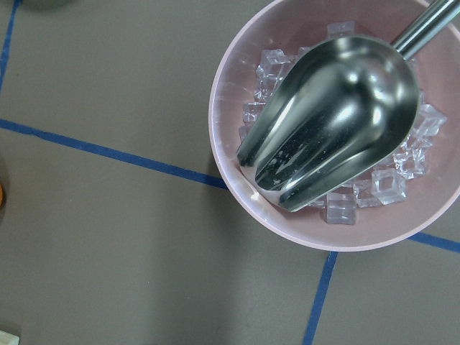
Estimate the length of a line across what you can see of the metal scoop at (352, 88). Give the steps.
Actual size: about 9.4 cm
Edge pixels: (323, 43), (393, 151)
Apparent size = sqrt((393 - 323)^2 + (151 - 43)^2) = 129 px
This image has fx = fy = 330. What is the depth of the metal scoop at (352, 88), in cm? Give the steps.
Depth = focal length * actual size / apparent size = 330 * 9.4 / 129 = 24.0 cm
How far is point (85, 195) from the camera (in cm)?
36.4
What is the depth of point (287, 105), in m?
0.260
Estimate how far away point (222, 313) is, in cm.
35.3
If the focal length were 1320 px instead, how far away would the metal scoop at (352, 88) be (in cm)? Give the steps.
Depth = focal length * actual size / apparent size = 1320 * 9.4 / 129 = 96.2 cm
